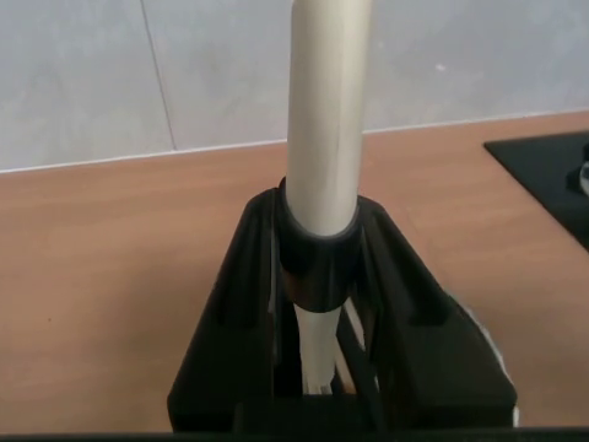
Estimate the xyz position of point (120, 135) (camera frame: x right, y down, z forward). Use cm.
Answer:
(-28.2, -13.9, 64.4)

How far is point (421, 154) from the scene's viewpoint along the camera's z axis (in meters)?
0.677

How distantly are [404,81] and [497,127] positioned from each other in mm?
209

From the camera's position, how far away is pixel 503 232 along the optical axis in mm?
553

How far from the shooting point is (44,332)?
15.85 inches

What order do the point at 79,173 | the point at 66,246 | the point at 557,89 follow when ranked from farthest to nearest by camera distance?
the point at 557,89, the point at 79,173, the point at 66,246

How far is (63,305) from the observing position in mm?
428

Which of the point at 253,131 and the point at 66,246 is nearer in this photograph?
the point at 66,246

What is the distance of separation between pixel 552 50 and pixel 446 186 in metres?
0.356

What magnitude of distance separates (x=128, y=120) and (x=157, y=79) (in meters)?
0.087

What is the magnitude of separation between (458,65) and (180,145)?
49.7 cm

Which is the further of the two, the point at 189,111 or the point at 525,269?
the point at 189,111

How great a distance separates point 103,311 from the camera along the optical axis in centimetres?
42.5

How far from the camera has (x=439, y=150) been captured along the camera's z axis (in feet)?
2.261

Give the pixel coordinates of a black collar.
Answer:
(319, 270)

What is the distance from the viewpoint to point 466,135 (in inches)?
28.20

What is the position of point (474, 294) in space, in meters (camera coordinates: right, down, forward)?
(0.213, 0.086, 0.475)

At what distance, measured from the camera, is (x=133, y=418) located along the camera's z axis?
34.6 cm
